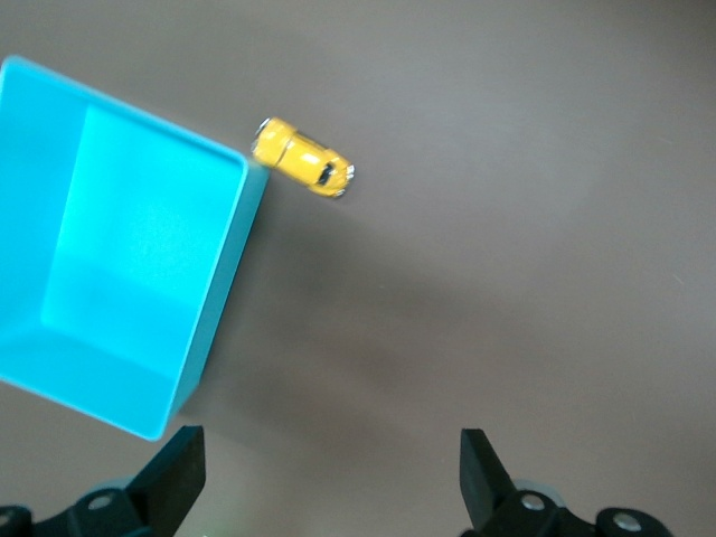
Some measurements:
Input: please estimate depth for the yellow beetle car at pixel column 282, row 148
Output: 45.4cm
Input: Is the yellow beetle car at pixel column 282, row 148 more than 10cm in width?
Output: no
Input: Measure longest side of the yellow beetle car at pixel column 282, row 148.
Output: 11.3cm
